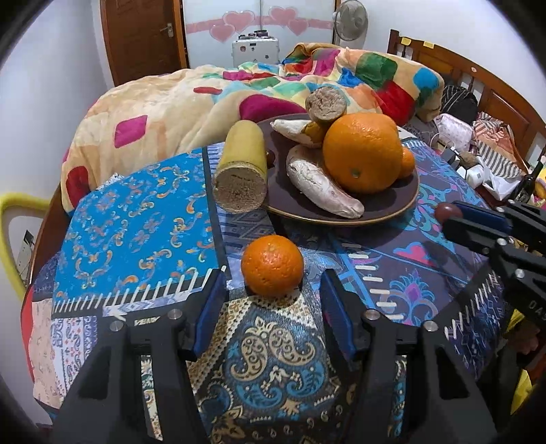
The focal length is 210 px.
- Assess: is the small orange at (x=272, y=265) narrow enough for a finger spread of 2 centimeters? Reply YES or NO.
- NO
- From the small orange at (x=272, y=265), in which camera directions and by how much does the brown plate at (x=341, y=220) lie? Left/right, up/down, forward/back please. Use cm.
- right by 4.6 centimeters, up by 2.3 centimeters and forward by 2.5 centimeters
